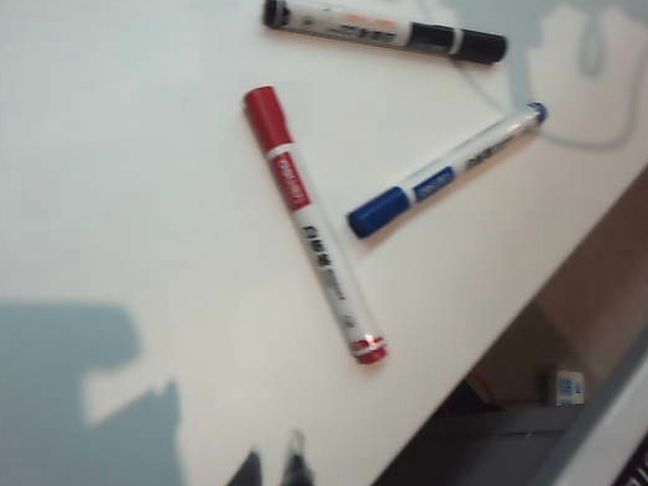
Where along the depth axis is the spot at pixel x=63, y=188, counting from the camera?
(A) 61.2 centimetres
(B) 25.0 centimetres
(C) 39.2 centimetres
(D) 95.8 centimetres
(B) 25.0 centimetres
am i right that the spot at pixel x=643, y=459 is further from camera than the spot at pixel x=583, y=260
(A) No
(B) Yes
(A) No
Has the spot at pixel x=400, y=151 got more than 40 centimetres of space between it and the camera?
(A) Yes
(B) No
(B) No
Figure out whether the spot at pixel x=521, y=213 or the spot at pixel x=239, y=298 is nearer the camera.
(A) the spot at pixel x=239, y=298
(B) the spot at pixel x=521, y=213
(A) the spot at pixel x=239, y=298
